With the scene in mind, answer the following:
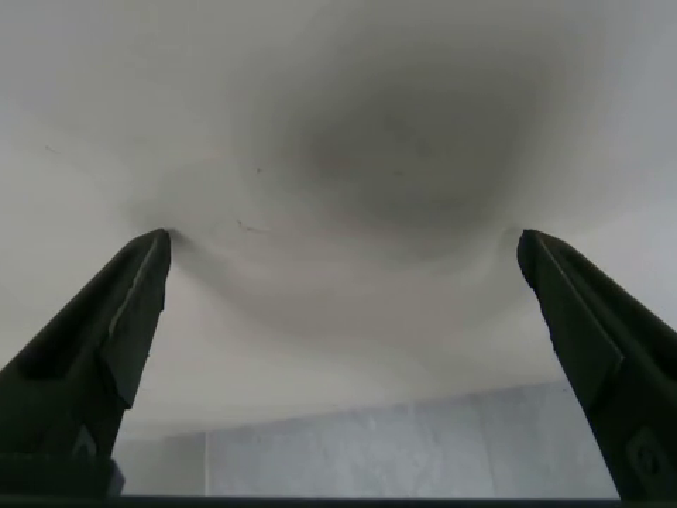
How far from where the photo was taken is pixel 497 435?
647mm

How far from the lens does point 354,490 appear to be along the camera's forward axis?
2.389ft

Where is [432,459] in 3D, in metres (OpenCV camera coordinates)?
(0.137, 0.304, 0.688)

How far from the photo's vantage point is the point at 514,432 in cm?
63.7

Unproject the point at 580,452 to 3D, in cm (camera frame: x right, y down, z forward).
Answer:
(30.5, 25.1, 59.7)

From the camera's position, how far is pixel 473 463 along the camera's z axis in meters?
0.657

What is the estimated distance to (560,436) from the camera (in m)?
0.612

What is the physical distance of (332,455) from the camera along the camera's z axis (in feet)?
2.459

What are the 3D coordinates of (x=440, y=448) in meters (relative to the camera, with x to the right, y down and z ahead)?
(0.148, 0.286, 0.685)

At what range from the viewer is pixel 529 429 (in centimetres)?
62.8

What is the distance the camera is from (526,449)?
62.9cm

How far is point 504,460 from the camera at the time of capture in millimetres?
639
